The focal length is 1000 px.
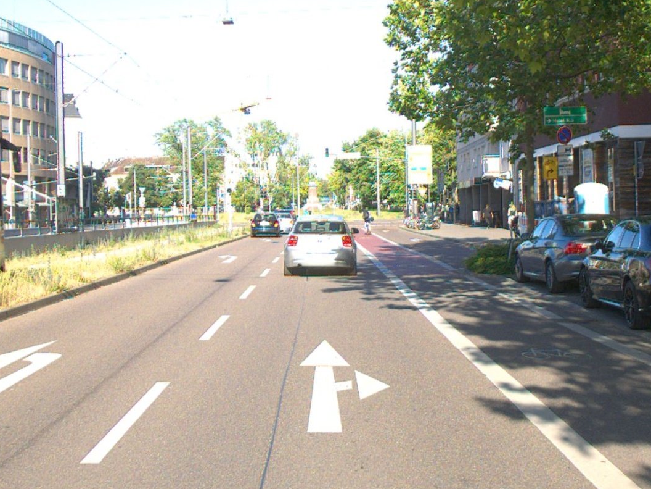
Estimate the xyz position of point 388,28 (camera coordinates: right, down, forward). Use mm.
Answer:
(1663, -5403, 25961)

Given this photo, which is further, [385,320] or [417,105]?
[417,105]

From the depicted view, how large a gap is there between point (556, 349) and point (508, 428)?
14.8 feet

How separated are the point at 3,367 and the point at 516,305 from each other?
9.38 m

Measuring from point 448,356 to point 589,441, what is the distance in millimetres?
4059

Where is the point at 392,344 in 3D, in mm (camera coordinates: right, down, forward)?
(776, 1097, 11536)

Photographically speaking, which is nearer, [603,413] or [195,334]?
[603,413]

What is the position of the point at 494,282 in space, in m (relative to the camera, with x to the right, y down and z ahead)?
(3.70, 0.79, 21.72)

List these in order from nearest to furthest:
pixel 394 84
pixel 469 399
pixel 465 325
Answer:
pixel 469 399 → pixel 465 325 → pixel 394 84

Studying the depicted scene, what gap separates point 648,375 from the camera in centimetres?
952

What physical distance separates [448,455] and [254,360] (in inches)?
166

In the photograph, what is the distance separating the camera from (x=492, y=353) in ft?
35.7

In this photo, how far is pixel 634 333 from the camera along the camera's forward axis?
1289 cm

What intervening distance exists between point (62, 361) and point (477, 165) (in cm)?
6869

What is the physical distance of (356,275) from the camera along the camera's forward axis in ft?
77.4

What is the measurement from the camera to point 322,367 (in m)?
9.68

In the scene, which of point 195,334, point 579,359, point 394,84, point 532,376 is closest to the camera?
point 532,376

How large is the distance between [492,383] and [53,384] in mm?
3865

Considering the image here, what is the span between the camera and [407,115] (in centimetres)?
2589

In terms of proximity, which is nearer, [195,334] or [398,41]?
[195,334]

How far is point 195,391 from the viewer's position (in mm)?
8511

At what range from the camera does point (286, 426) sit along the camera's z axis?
279 inches

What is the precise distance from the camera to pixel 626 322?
550 inches
